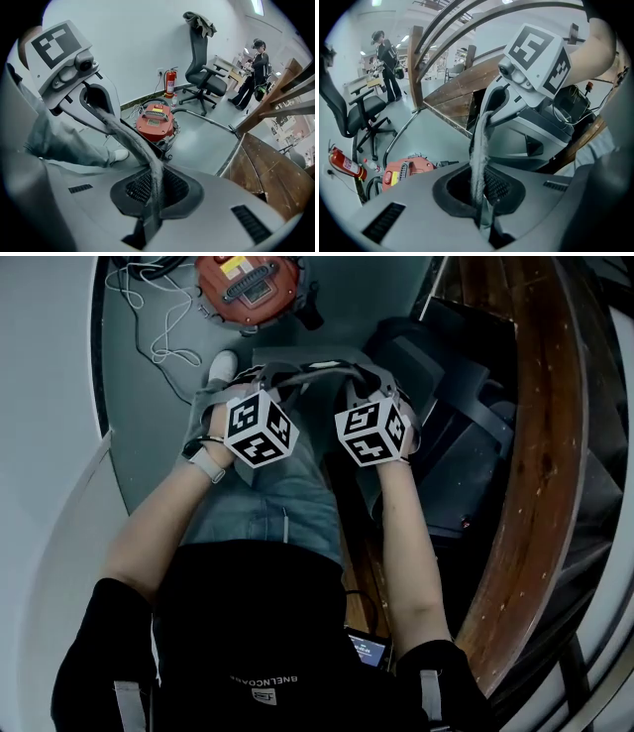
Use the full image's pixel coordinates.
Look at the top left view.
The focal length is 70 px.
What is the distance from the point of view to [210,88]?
70.0 cm

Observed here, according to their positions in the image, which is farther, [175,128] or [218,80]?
[218,80]

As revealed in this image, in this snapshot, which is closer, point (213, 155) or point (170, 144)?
point (170, 144)

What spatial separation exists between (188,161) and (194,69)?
1092 millimetres

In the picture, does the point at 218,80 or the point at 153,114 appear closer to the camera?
the point at 153,114

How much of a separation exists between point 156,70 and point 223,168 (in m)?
1.431

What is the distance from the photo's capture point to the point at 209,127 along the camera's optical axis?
36.28 inches

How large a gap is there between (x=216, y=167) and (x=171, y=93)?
1.214 m

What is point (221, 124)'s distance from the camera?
95.8 centimetres

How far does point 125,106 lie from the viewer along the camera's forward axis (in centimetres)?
104.0

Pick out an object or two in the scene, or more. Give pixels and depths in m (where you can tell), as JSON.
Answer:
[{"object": "office chair", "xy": [203, 74]}, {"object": "vacuum cleaner", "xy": [155, 120], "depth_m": 0.417}, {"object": "dust bag", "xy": [132, 140]}, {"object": "fire extinguisher", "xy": [170, 83], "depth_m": 1.010}, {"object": "standing person", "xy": [253, 74]}]

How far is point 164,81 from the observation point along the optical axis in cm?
105.7

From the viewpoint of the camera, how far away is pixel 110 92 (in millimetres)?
115

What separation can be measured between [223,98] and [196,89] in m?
0.744

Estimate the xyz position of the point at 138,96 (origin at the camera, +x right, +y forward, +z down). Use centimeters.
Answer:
(-31.4, 104.8, -45.7)

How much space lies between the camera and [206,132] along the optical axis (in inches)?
34.62

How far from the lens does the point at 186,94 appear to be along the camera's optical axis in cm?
132.3

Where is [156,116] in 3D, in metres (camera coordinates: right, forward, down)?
(-0.012, 0.402, -0.053)
